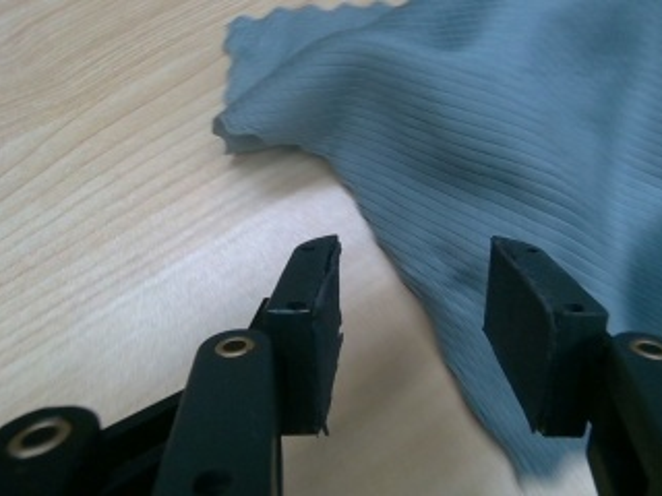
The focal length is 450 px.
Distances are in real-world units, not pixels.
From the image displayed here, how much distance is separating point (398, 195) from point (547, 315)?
0.258ft

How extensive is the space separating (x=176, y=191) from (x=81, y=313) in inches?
1.91

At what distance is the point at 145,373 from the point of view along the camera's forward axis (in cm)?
13.7

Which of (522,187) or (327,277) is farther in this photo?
(522,187)

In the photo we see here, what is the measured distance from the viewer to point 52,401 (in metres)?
0.137

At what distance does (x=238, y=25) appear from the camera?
0.184 meters

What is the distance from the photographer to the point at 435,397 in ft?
0.414

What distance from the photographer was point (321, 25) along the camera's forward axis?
0.592 feet

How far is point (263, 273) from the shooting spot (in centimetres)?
14.5

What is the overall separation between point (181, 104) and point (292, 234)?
0.070 m

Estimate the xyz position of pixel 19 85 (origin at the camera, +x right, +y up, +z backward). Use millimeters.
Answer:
(-119, 62, -182)

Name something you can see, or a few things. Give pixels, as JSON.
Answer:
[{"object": "cloth", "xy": [553, 125]}]

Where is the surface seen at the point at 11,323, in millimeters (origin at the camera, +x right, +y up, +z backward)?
(-99, -23, -147)

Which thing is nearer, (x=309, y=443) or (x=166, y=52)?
(x=309, y=443)

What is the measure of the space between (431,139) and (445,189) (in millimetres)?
16

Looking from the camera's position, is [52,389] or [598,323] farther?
[52,389]

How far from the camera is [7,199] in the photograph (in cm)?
16.4

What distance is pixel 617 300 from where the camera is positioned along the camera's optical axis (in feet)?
0.379
